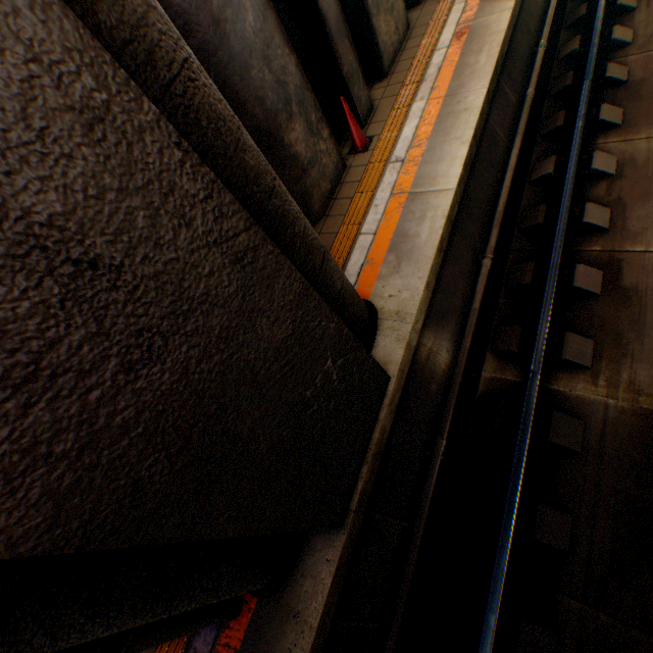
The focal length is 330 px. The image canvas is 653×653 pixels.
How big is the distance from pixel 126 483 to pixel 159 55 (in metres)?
1.89

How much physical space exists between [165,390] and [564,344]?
170 inches

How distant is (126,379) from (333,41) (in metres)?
5.64

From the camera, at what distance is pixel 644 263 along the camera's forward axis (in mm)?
4031

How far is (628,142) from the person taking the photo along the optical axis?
15.9 ft

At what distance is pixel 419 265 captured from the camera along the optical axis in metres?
3.99

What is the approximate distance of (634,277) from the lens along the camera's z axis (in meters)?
4.02

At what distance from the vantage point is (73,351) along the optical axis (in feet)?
3.52

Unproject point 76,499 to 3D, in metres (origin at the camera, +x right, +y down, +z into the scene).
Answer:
(-0.88, 0.61, 1.14)

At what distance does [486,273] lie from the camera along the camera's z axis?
4.62 m

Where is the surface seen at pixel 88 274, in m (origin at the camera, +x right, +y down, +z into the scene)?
(-0.78, -0.17, 1.07)

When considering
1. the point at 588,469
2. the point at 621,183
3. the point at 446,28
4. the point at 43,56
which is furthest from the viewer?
the point at 446,28

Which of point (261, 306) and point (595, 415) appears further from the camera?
point (595, 415)

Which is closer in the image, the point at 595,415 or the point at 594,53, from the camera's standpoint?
the point at 595,415

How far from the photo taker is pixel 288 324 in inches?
77.2

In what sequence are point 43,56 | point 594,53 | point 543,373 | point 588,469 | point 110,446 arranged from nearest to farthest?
point 43,56
point 110,446
point 588,469
point 543,373
point 594,53

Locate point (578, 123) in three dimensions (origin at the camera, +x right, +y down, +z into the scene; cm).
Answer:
(379, -305, 492)

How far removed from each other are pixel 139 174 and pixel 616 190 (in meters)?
6.02

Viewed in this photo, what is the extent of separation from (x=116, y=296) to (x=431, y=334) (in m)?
3.70

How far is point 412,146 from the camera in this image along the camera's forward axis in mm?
5035

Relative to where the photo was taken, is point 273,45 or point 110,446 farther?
point 273,45

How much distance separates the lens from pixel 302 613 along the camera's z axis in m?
2.89

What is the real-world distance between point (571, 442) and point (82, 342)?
4392 millimetres
